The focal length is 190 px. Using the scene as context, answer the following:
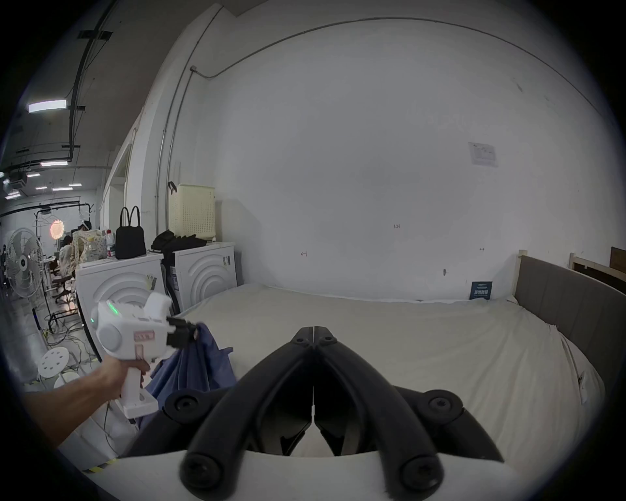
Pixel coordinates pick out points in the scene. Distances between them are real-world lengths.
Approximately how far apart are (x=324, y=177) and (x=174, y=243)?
1.125 metres

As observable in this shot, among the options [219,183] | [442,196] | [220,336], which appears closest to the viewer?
[220,336]

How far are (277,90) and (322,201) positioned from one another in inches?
47.58

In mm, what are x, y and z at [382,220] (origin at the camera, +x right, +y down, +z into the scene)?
(444, -192, 1128)

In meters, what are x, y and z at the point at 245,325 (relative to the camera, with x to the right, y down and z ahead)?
(-0.320, 0.353, 0.796)

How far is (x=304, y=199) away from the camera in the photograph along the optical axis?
1.314 meters

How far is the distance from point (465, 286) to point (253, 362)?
1.295m

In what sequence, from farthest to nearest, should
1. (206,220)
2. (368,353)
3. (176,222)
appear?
1. (206,220)
2. (176,222)
3. (368,353)

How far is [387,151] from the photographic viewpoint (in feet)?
3.431

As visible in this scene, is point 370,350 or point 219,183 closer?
point 370,350

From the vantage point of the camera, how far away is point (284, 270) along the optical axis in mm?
1453

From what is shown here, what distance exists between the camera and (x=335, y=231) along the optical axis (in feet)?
4.121

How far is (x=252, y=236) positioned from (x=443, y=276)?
149.7 cm

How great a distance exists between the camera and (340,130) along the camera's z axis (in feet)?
3.739

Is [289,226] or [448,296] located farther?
[289,226]

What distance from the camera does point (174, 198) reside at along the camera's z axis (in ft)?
3.974

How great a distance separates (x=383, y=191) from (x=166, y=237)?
1577 mm

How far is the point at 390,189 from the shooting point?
1.081 meters

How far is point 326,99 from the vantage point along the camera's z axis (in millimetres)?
1133

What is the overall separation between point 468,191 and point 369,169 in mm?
684

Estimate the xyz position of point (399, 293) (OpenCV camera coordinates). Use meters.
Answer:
(0.579, 0.284, 1.130)

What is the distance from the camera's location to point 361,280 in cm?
122.3
